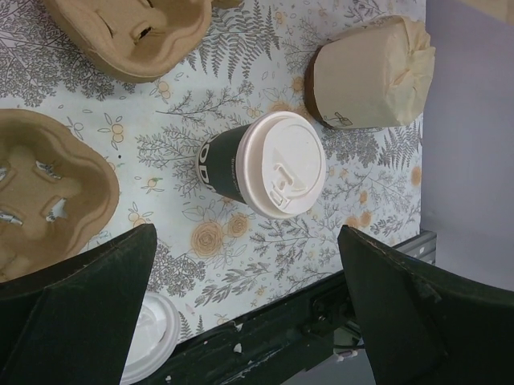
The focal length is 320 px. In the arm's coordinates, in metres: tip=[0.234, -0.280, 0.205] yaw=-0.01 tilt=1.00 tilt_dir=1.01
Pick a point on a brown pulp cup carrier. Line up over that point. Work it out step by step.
Brown pulp cup carrier: pixel (49, 168)
Going straight down, the gripper lands at: (124, 202)
Offset right in the image ≈ -0.059 m
Offset up in the image ≈ 0.032 m
Image right, in the arm's axes = (cos(yaw), sin(yaw)) = (cos(-0.01), sin(-0.01)) = (1.000, -0.010)
Image up, in the arm's axes = (-sin(yaw), cos(yaw)) = (0.010, 1.000)
Move = offset right · image right + offset up · image up = -0.059 · (1.000, -0.010) + 0.032 · (0.010, 1.000) = (-0.059, 0.033) m
New position = tip + move = (0.234, -0.280) + (-0.059, 0.033) = (0.175, -0.247) m
Distance to move = √((-0.059)² + 0.033²) = 0.068 m
Already lined up (within 0.02 m)? 0.068 ≥ 0.02, so no
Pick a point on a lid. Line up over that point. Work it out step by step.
Lid: pixel (293, 154)
Going straight down, the gripper lands at: (124, 202)
Offset right in the image ≈ 0.098 m
Offset up in the image ≈ 0.043 m
Image right, in the arm's axes = (cos(yaw), sin(yaw)) = (cos(-0.01), sin(-0.01)) = (1.000, -0.010)
Image up, in the arm's axes = (-sin(yaw), cos(yaw)) = (0.010, 1.000)
Move = offset right · image right + offset up · image up = 0.098 · (1.000, -0.010) + 0.043 · (0.010, 1.000) = (0.098, 0.042) m
New position = tip + move = (0.234, -0.280) + (0.098, 0.042) = (0.332, -0.238) m
Distance to move = √(0.098² + 0.042²) = 0.107 m
Already lined up (within 0.02 m)? 0.107 ≥ 0.02, so no
